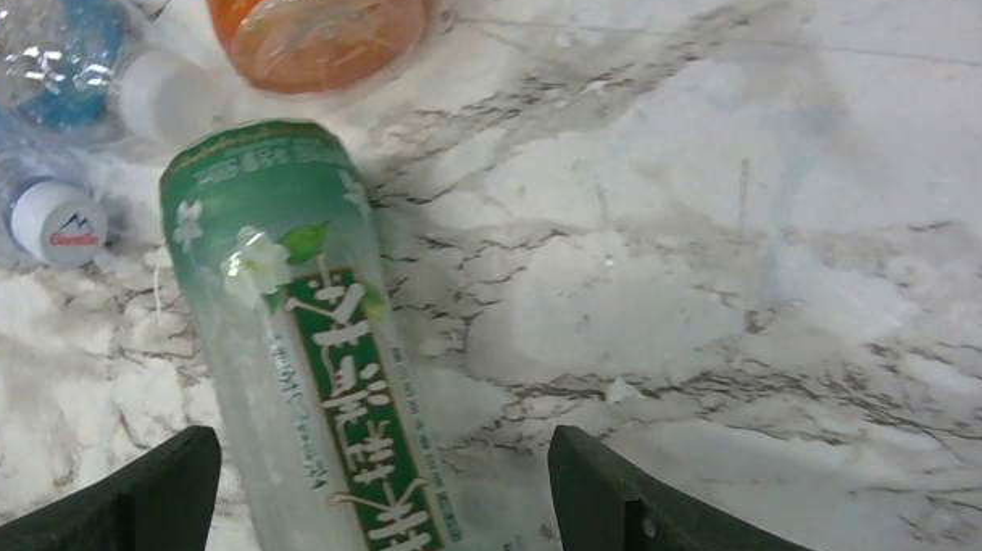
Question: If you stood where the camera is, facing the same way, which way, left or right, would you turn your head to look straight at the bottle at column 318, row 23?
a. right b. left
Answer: b. left

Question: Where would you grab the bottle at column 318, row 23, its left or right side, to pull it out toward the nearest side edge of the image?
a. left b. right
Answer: a. left

